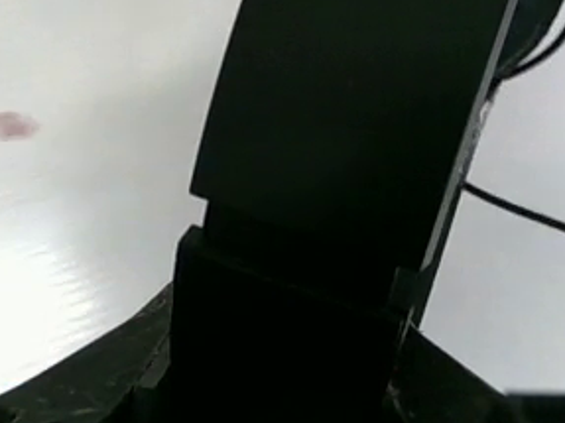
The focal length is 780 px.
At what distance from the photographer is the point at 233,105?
0.085 meters

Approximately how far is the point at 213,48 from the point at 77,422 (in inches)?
10.00

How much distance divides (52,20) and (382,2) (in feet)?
0.820

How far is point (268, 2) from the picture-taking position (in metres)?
0.083

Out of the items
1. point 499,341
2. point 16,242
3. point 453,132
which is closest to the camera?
point 453,132

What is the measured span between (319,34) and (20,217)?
0.792 ft

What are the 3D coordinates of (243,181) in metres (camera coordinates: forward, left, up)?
(0.085, 0.004, 0.003)

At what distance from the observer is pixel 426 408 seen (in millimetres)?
80

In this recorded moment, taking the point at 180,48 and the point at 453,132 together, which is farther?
the point at 180,48

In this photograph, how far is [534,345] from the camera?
13.29 inches

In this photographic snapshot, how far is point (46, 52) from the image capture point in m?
0.302

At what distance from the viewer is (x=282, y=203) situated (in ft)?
0.274

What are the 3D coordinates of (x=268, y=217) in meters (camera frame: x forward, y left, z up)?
(0.084, 0.001, -0.001)

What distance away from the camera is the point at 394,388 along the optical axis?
8.8 cm

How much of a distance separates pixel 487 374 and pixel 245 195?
0.901 ft

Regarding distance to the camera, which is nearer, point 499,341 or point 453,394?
point 453,394

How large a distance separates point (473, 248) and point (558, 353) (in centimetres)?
6.2

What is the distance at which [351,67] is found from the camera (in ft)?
0.263

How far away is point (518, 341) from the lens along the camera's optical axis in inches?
13.23

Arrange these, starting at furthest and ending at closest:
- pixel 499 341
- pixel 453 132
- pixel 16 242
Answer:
pixel 499 341 > pixel 16 242 > pixel 453 132

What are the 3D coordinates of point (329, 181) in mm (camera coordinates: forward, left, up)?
(82, -5, 3)

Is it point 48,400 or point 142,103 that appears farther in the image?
point 142,103
